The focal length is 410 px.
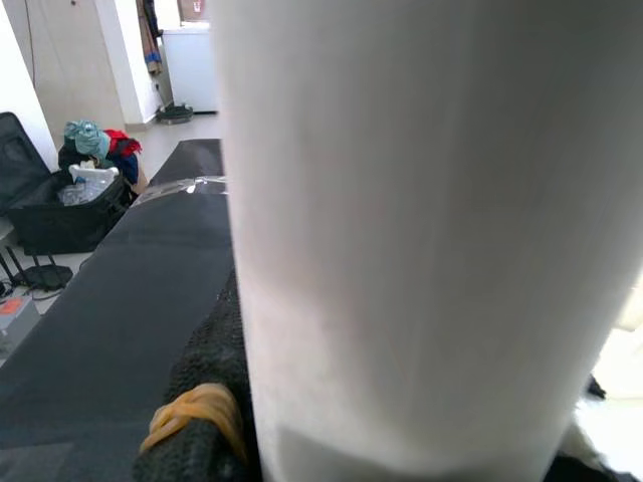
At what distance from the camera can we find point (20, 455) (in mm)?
222

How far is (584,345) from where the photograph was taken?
6.3 cm

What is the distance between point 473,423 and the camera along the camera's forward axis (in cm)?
6.0

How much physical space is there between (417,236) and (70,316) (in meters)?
0.345

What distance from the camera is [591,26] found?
0.040 metres

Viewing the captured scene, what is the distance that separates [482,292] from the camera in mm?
51

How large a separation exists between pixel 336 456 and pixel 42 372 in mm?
285

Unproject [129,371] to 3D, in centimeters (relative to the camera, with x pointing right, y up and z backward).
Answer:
(-12.7, -8.8, -27.0)

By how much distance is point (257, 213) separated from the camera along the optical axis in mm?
56

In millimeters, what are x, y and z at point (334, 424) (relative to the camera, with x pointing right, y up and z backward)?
(2, -28, -62)

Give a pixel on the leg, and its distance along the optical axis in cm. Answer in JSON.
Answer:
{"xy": [422, 231], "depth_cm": 4.9}

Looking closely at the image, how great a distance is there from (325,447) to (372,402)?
13 millimetres

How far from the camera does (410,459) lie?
62 millimetres

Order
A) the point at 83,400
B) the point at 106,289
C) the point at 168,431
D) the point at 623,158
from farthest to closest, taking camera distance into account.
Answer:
the point at 106,289 → the point at 83,400 → the point at 168,431 → the point at 623,158

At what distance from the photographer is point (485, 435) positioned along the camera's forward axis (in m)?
0.062

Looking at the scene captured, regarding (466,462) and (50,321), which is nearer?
(466,462)

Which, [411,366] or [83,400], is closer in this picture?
[411,366]

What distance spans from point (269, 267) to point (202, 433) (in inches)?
1.29
